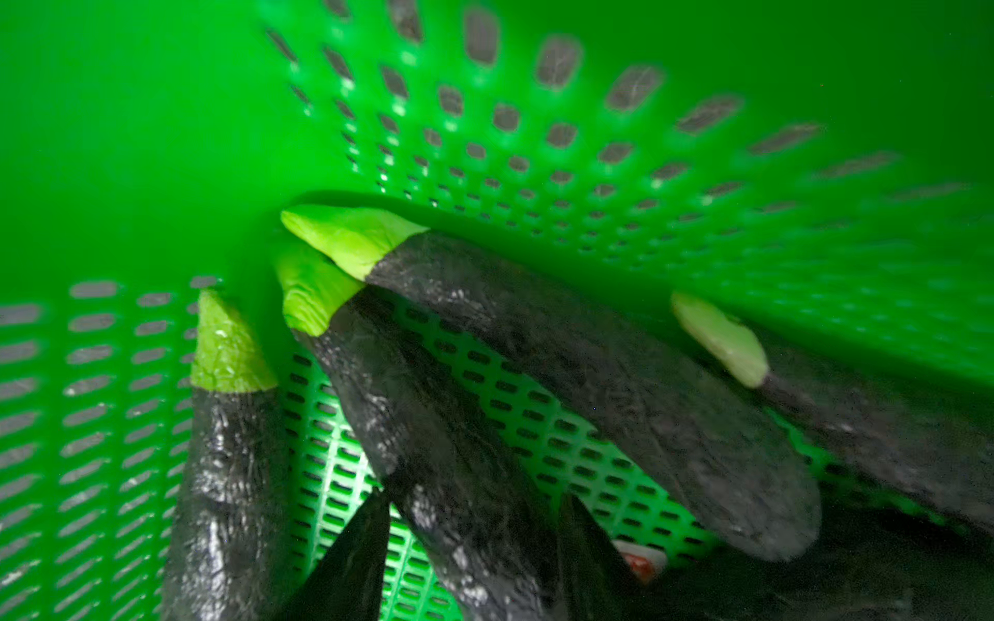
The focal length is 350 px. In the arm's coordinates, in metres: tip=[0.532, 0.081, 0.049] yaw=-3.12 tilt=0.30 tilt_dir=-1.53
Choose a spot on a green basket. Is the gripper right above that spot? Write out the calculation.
Green basket: pixel (134, 134)
Going straight down, the gripper lands at: (481, 509)
Offset right in the image ≈ -0.058 m
Offset up in the image ≈ 0.083 m
Image right, in the arm's axes = (cos(yaw), sin(yaw)) = (cos(-3.12), sin(-3.12)) = (-1.000, -0.022)
Image up, in the arm's axes = (-sin(yaw), cos(yaw)) = (0.022, -1.000)
Move = offset right * image right + offset up * image up = -0.058 * (-1.000, -0.022) + 0.083 * (0.022, -1.000) = (0.060, -0.082) m
Goal = tip + move = (0.532, 0.081) + (0.060, -0.082) = (0.592, -0.001) m
Distance to move = sqrt(0.060^2 + (-0.082)^2) = 0.102 m
Lined up (within 0.02 m)? 0.102 >= 0.02, so no
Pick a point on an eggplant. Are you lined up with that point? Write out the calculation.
Eggplant: pixel (430, 430)
Going straight down, the gripper lands at: (481, 509)
Offset right in the image ≈ -0.013 m
Offset up in the image ≈ 0.023 m
Image right, in the arm's axes = (cos(yaw), sin(yaw)) = (cos(-3.12), sin(-3.12)) = (-1.000, -0.022)
Image up, in the arm's axes = (-sin(yaw), cos(yaw)) = (0.022, -1.000)
Move = offset right * image right + offset up * image up = -0.013 * (-1.000, -0.022) + 0.023 * (0.022, -1.000) = (0.014, -0.023) m
Goal = tip + move = (0.532, 0.081) + (0.014, -0.023) = (0.546, 0.058) m
Distance to move = sqrt(0.014^2 + (-0.023)^2) = 0.027 m
Lined up (within 0.02 m)? 0.027 >= 0.02, so no
